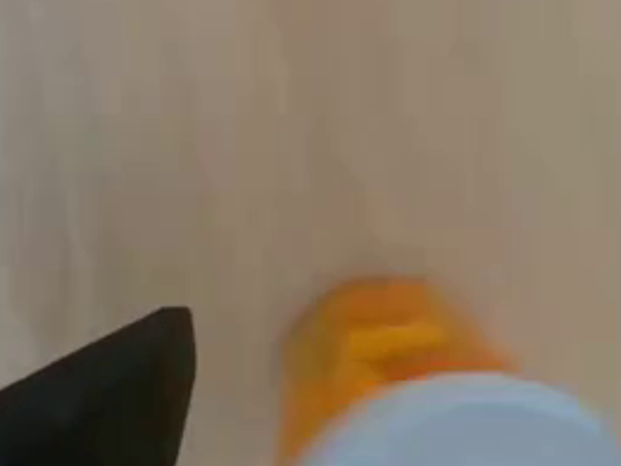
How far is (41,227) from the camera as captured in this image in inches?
5.54

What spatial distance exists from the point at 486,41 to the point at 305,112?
3.6 centimetres

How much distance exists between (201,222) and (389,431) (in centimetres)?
7.2

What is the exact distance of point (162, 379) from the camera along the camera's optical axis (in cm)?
9.6

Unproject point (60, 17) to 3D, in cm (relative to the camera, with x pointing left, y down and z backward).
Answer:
(4.3, -3.7, -13.4)

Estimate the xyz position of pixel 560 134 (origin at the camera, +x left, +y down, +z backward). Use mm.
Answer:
(-48, -19, -143)

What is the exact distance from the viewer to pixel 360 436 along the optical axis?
0.260 ft

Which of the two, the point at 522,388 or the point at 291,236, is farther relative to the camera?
the point at 291,236

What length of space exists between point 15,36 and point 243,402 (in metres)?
0.077

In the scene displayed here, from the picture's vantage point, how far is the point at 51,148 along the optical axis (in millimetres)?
138

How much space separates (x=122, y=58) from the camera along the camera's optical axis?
136mm

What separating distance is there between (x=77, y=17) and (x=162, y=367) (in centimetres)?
7.0

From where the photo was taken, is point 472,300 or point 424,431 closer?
point 424,431

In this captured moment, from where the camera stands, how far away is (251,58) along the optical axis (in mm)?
137

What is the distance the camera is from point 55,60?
13.6cm

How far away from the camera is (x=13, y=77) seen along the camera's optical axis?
0.136 metres

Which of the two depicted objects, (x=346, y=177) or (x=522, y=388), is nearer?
(x=522, y=388)

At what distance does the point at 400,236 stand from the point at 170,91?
50mm

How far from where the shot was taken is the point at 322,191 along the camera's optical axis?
142 mm

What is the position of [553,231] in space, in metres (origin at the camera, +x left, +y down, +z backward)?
(-0.048, 0.000, -0.146)

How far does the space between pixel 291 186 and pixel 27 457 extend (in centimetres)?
8.1
